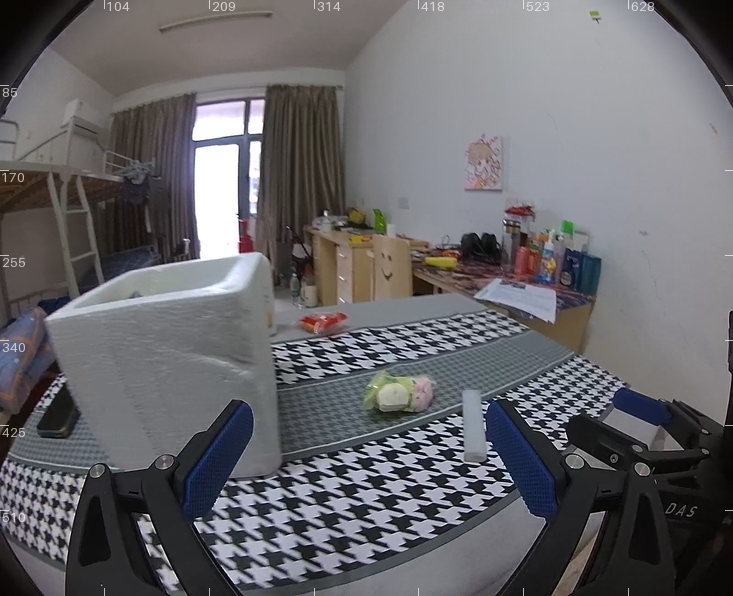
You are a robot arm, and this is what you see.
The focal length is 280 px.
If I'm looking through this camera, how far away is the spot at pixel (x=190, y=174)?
2.69 m or so.
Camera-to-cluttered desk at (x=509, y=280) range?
It's about 0.89 m away.
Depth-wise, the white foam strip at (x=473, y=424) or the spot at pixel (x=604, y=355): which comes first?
Looks like the white foam strip at (x=473, y=424).
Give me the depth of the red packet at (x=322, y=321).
0.47 m, roughly.
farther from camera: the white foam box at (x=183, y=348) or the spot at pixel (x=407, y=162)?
The spot at pixel (x=407, y=162) is the farther one.
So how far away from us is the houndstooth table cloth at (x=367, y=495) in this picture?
Roughly 0.19 m from the viewpoint.
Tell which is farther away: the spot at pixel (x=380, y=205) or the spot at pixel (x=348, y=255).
The spot at pixel (x=380, y=205), it's more distant.
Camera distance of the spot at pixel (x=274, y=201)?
3.19 m or so.
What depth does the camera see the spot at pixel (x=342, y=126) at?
The camera is 3.18 m from the spot at pixel (x=342, y=126).
